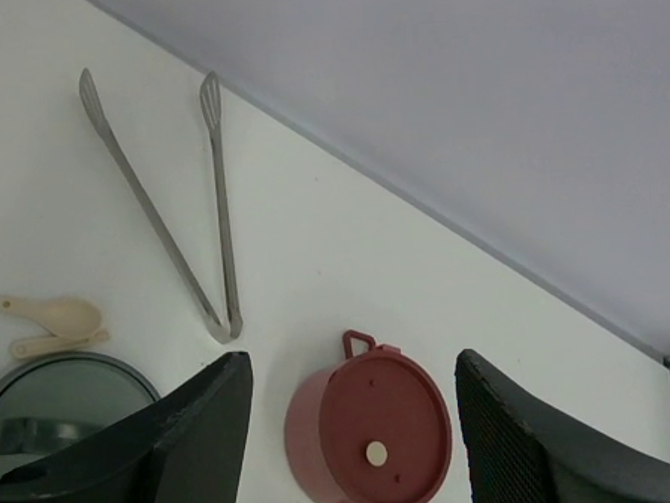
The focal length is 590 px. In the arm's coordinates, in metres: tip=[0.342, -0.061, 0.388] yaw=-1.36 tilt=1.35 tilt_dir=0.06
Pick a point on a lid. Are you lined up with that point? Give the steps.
Lid: at (386, 424)
Going straight down, the gripper lands at: (71, 491)
Gap right in the picture ≈ 0.246 m
Gap up in the picture ≈ 0.068 m
Picture right, in the arm's axes = (cos(yaw), sin(yaw)) = (cos(-1.36), sin(-1.36)) = (0.209, -0.978)
Picture up, in the arm's axes = (-sin(yaw), cos(yaw)) = (0.978, 0.209)
Move = gap right · picture right + gap up · picture up = 0.246 · (0.209, -0.978) + 0.068 · (0.978, 0.209) = (0.118, -0.226) m
Target = tip + move = (0.342, -0.061) + (0.118, -0.226) = (0.460, -0.287) m
Length of the move = √(0.118² + (-0.226)²) = 0.255 m
Lined up (within 0.02 m)? 0.255 ≥ 0.02, so no
